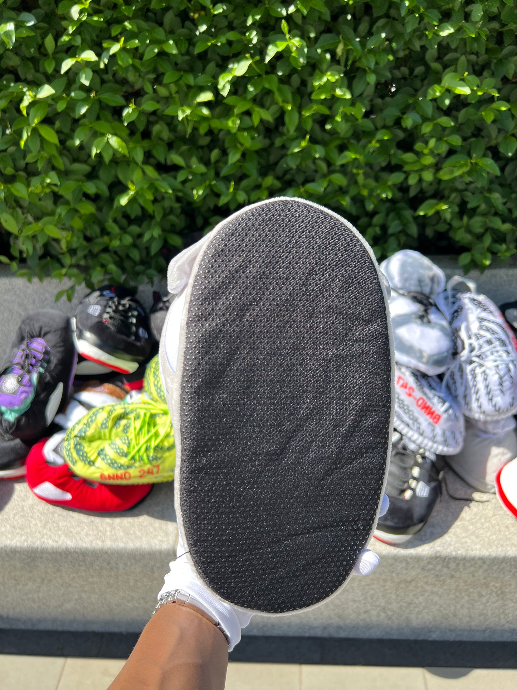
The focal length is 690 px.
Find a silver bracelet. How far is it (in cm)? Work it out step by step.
Location: (188, 601)
Edge pixels: (162, 594), (229, 638)
Apparent size = sqrt((229 - 162)^2 + (638 - 594)^2) = 80 px
Physical size: about 7.2 cm
Distance from the camera = focal length * physical size / apparent size = 690 * 7.2 / 80 = 62.1 cm
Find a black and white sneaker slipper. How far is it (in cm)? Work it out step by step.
Location: (277, 401)
Edge pixels: (277, 612), (281, 198)
Apparent size = sqrt((281 - 277)^2 + (612 - 198)^2) = 414 px
Physical size: about 33.0 cm
Distance from the camera = focal length * physical size / apparent size = 690 * 33.0 / 414 = 55.0 cm
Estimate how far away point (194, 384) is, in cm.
53.0
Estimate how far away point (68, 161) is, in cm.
89.8
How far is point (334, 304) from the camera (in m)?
0.550
